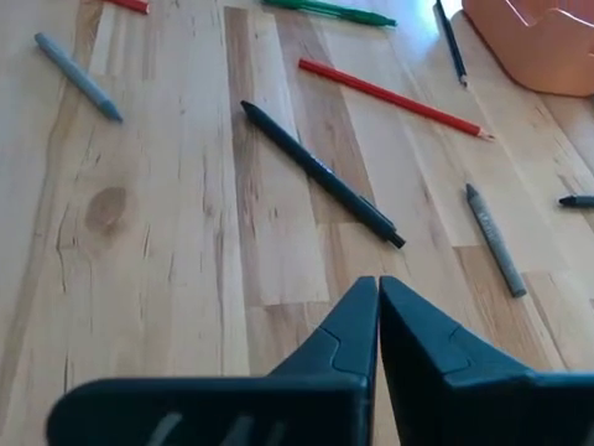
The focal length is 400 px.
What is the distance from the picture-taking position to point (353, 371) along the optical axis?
0.193 feet

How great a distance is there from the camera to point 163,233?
0.700 feet

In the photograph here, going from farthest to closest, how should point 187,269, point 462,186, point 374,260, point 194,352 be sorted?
point 462,186, point 374,260, point 187,269, point 194,352

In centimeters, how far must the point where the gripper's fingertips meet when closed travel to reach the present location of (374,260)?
12.3

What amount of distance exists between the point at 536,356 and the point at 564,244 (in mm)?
101

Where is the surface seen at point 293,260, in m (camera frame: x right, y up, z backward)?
(-0.001, -0.020, -0.218)

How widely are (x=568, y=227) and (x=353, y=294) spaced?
0.269 metres

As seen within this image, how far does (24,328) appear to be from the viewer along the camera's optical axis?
0.175 meters

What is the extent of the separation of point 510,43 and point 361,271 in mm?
320

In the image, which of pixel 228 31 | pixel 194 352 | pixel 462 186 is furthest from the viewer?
pixel 228 31

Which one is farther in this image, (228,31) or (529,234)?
(228,31)

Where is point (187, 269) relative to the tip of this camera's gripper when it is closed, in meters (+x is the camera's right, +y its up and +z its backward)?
(-0.076, -0.004, -0.097)

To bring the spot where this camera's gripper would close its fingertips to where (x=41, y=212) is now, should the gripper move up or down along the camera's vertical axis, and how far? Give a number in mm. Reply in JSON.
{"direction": "up", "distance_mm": 24}

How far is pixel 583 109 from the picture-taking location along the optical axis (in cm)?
39.1

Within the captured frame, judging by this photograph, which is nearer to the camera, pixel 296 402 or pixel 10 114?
pixel 296 402

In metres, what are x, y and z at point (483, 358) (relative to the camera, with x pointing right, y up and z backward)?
(0.030, -0.022, -0.060)

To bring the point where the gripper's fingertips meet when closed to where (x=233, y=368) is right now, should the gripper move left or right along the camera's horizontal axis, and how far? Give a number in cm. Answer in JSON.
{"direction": "left", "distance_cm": 5.1}

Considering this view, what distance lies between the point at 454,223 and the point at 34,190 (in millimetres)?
239

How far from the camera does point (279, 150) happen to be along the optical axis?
10.43 inches

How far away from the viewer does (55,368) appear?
0.169m

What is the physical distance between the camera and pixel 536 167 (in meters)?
0.314

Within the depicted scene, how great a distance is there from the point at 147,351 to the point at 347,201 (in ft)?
0.439

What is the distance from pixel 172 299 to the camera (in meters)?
0.193

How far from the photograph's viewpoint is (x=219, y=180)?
24.1cm

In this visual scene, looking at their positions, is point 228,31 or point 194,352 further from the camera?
point 228,31

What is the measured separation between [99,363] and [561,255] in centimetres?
28.1

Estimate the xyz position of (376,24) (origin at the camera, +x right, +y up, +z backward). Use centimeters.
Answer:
(8.0, 19.8, -39.1)
